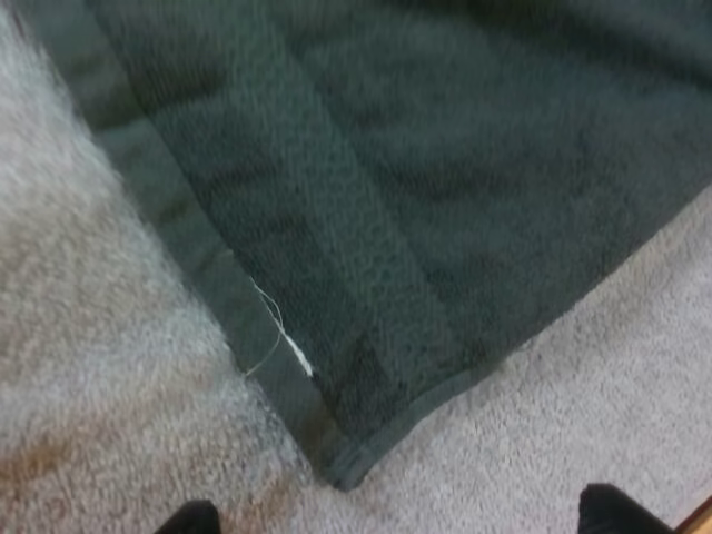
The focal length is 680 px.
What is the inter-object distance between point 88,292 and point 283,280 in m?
0.059

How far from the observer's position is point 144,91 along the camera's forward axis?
0.705ft

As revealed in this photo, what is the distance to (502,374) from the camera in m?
0.249

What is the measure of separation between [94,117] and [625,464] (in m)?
0.227

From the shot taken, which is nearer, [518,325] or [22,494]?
[22,494]

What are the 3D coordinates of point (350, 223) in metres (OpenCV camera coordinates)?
(-0.005, -0.015, 0.183)

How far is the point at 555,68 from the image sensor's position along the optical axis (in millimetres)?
255

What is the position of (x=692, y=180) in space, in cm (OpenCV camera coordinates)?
(13.4, -4.1, 28.4)

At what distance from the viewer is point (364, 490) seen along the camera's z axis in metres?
0.225

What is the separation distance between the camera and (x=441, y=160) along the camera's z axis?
0.499 ft

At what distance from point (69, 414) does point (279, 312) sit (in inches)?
2.69

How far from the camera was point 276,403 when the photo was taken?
0.218m

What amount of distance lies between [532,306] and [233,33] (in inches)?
5.50

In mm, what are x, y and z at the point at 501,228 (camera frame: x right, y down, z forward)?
(30, -11, 156)

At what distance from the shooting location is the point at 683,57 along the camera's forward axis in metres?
0.278

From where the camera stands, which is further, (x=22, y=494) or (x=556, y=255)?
(x=556, y=255)

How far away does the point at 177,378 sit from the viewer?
20.9cm

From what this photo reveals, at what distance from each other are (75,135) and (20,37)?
33 mm

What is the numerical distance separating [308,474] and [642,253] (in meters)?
0.162

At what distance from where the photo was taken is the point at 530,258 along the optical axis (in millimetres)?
221
